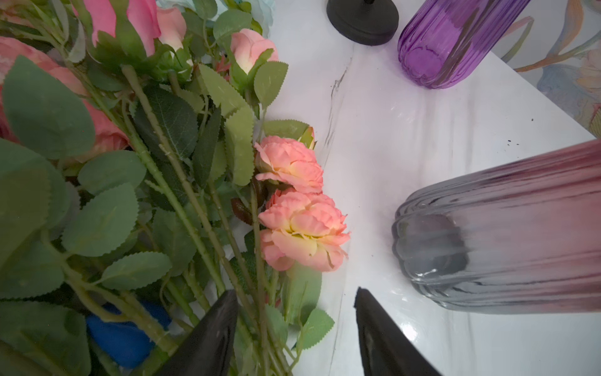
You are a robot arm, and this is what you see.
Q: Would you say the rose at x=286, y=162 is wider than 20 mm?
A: yes
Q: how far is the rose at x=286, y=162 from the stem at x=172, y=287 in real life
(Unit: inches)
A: about 4.5 in
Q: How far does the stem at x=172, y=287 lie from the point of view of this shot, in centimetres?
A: about 14.6 cm
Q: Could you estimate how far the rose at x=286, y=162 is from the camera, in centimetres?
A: about 14.9 cm
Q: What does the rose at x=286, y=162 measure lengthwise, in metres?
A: about 0.050 m
